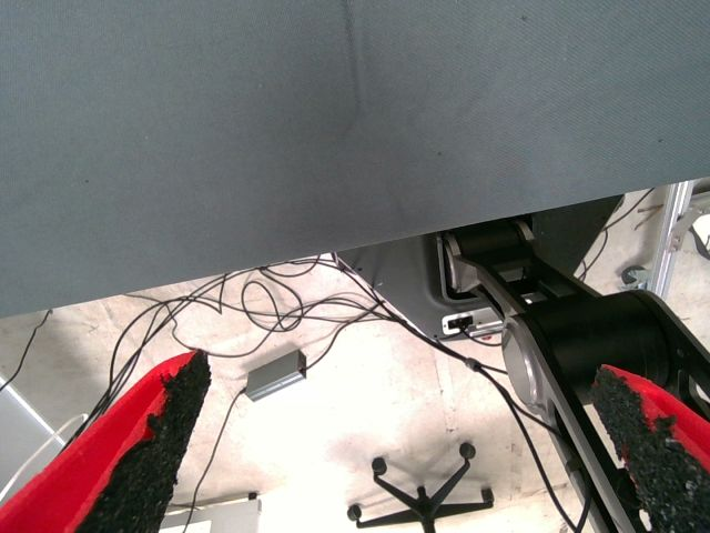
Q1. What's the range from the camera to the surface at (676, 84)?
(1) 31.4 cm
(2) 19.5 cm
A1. 2

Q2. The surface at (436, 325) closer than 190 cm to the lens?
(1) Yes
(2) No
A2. 1

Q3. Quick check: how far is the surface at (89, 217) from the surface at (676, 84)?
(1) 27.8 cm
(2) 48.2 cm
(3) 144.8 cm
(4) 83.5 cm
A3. 1

